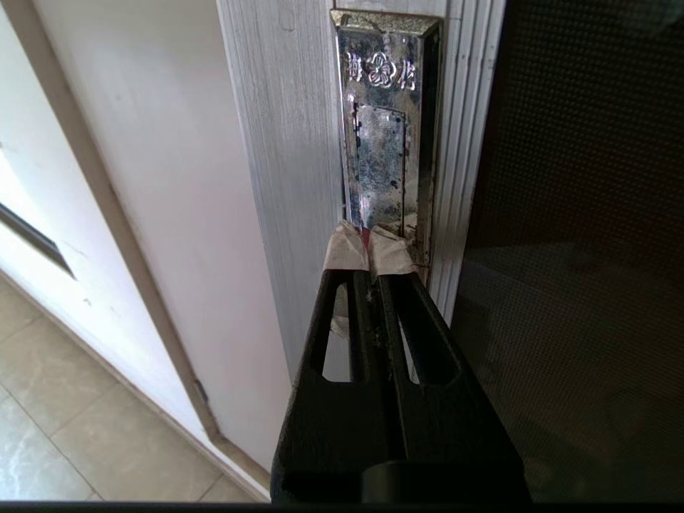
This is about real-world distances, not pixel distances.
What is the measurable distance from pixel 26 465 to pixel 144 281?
48.88 inches

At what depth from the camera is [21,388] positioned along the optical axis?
1.79m

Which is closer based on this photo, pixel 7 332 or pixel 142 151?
pixel 142 151

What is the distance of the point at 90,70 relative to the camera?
1.766 feet

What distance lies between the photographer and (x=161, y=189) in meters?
0.61

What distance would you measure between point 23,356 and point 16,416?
26.3 cm

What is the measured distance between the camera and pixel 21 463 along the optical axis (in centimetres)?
157.7

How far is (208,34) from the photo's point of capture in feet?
1.28

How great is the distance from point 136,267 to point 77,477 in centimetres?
114.9

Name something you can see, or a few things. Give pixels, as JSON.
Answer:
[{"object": "metal latch plate", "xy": [380, 142]}, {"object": "red latch", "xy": [365, 241]}]

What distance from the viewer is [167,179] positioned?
1.920 feet

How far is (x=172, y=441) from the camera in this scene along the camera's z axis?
1599 mm

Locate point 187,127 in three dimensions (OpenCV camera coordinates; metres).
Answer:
(-0.168, -0.140, 0.489)

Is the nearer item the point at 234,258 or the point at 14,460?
the point at 234,258

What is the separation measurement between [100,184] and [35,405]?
1499 millimetres

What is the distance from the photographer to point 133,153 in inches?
23.63

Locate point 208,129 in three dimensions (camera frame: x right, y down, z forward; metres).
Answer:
(-0.138, -0.132, 0.470)

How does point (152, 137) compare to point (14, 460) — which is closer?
point (152, 137)
